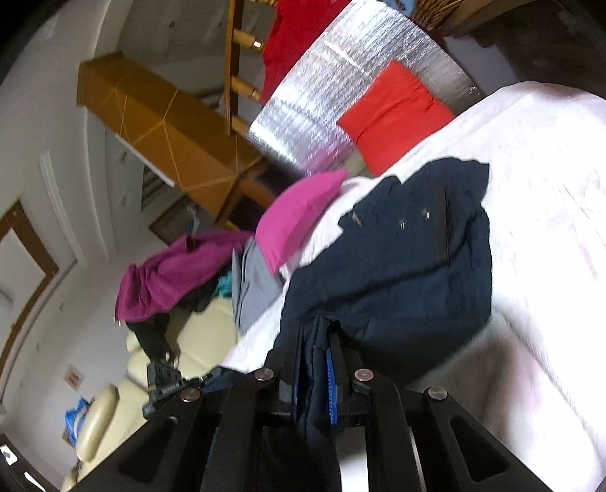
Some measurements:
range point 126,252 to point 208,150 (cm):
297
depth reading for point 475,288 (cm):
18
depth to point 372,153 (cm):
80
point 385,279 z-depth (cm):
28
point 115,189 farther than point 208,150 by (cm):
116
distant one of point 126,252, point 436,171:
point 126,252
